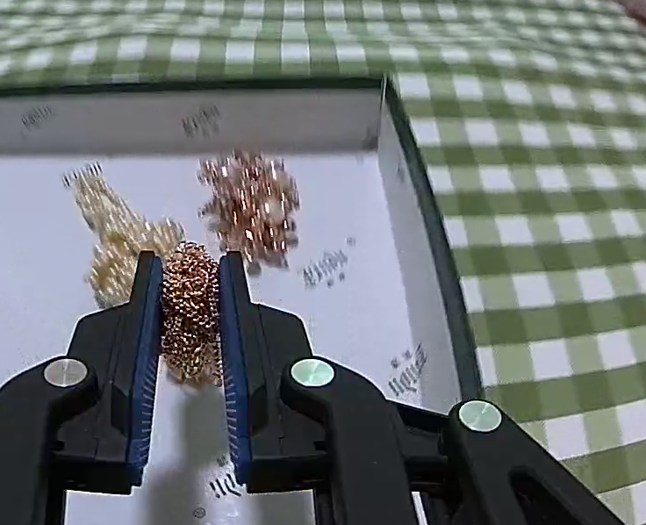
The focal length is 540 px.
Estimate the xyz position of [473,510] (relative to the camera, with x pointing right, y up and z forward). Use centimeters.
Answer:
(2.2, -3.4, 6.6)

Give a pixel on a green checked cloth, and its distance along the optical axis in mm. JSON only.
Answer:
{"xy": [630, 237], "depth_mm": 209}

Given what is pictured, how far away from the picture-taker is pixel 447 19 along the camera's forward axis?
355mm

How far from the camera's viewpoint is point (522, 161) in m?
0.23

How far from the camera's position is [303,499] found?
0.14 m

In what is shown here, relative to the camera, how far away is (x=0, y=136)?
206 millimetres

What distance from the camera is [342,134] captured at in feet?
0.73

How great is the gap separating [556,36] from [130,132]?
1.026 ft

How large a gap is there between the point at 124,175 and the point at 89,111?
1.22 inches

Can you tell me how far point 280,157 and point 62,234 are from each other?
0.308 feet

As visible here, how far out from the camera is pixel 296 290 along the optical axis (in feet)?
0.60

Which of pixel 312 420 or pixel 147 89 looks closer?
pixel 312 420

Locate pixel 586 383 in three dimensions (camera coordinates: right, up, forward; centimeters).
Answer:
(9.2, -4.5, 16.8)

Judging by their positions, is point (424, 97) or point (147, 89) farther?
point (424, 97)

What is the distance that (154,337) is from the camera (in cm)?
9.6

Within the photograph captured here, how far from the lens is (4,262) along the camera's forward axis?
177mm

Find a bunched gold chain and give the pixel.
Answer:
[191,316]

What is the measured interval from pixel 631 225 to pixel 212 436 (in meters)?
0.19

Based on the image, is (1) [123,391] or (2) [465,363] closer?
(1) [123,391]
